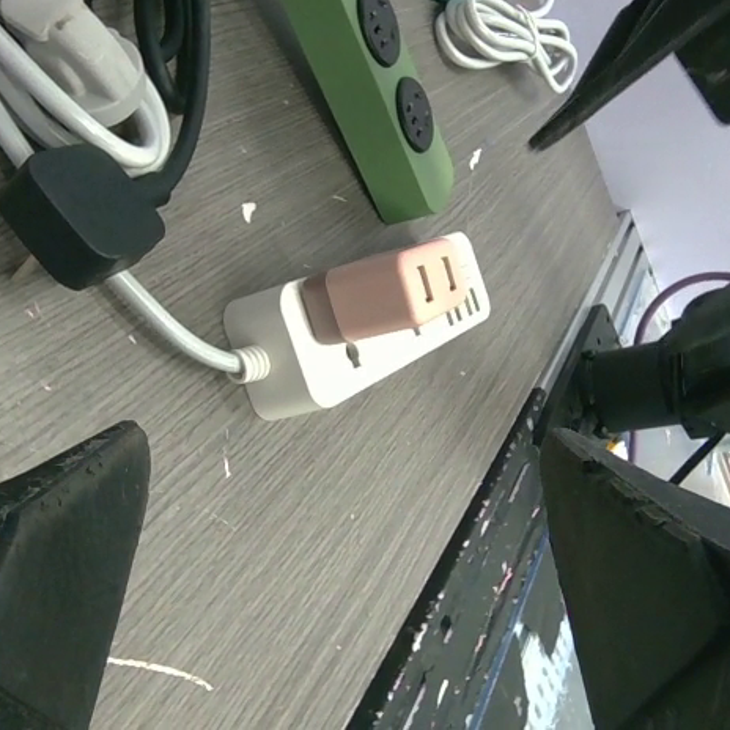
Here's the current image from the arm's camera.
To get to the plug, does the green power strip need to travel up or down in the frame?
Down.
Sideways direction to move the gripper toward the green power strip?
Right.
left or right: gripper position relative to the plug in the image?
Left.
